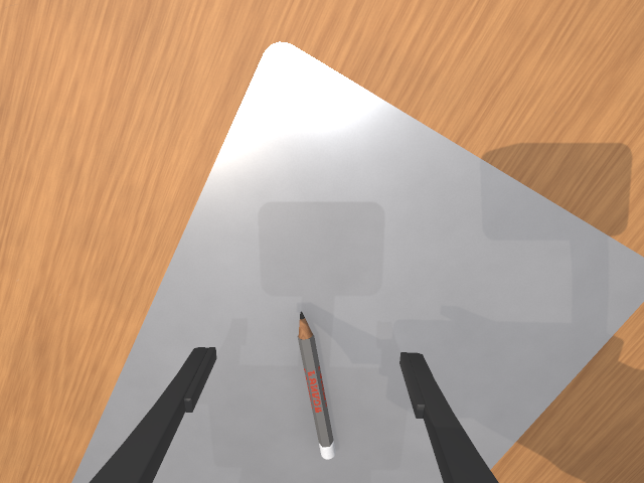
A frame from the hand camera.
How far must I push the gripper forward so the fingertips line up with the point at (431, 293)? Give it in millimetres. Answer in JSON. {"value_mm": 72}
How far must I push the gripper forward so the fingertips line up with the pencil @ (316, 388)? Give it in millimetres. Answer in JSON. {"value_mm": 61}
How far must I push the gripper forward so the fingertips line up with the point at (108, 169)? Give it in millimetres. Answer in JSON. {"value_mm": 72}
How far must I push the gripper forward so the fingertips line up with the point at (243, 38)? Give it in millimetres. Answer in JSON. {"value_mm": 74}
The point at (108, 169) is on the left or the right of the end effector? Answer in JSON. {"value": "left"}
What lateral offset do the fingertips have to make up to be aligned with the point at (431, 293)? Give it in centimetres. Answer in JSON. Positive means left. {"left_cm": -6.7}
